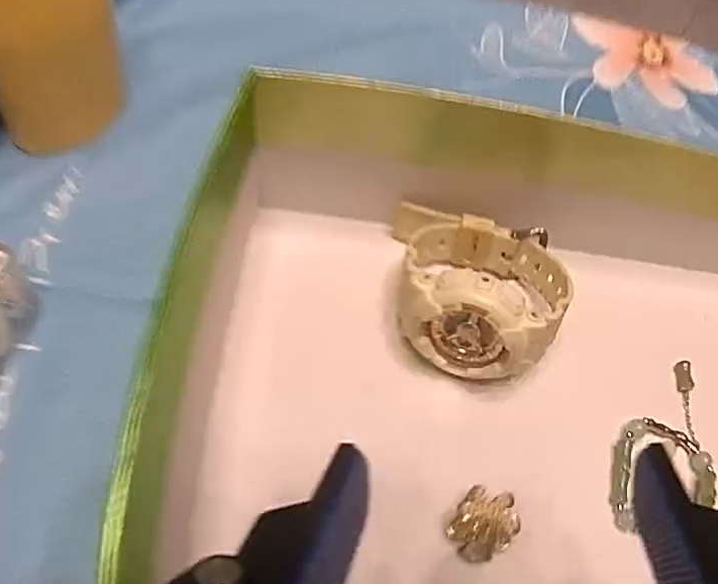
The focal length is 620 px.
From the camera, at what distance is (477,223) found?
0.781 ft

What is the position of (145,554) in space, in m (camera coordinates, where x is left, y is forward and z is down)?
(0.056, 0.139, 0.063)

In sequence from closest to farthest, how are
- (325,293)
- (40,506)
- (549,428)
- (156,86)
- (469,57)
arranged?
(40,506)
(549,428)
(325,293)
(156,86)
(469,57)

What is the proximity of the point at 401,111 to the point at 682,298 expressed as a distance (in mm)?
153

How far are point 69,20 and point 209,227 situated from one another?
0.138 m

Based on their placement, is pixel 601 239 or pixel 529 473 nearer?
pixel 529 473

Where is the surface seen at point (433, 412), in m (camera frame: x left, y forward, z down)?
(-0.026, 0.218, 0.043)

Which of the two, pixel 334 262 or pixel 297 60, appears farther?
pixel 297 60

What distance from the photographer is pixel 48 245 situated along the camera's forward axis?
9.71 inches

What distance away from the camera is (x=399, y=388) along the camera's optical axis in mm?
222

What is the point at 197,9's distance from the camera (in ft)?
1.123

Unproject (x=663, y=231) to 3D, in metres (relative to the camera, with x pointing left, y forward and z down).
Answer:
(-0.130, 0.242, -0.027)

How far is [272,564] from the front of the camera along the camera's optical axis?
0.276 feet

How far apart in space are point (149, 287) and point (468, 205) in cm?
13.2

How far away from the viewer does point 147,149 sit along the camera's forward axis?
28.1 centimetres

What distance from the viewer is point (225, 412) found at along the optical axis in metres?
0.212

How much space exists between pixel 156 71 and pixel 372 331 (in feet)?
0.638

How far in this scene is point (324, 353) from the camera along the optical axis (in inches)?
9.00

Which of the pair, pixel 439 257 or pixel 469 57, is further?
pixel 469 57

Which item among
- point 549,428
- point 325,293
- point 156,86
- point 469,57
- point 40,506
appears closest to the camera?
point 40,506

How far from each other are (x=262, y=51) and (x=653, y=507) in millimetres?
306

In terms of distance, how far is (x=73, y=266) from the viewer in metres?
0.242

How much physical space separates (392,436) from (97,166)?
0.185m
